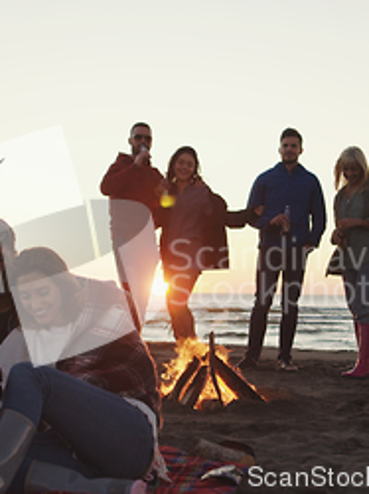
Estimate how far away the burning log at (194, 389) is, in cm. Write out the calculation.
Edges: (206, 365), (186, 407)
True size ≈ 38.3 cm
Size in pixels = sqrt((206 - 186)^2 + (407 - 365)^2) = 47 px
Focal length ≈ 640 px
Distance from the camera = focal length * true size / size in pixels = 640 * 38.3 / 47 = 521.5 cm
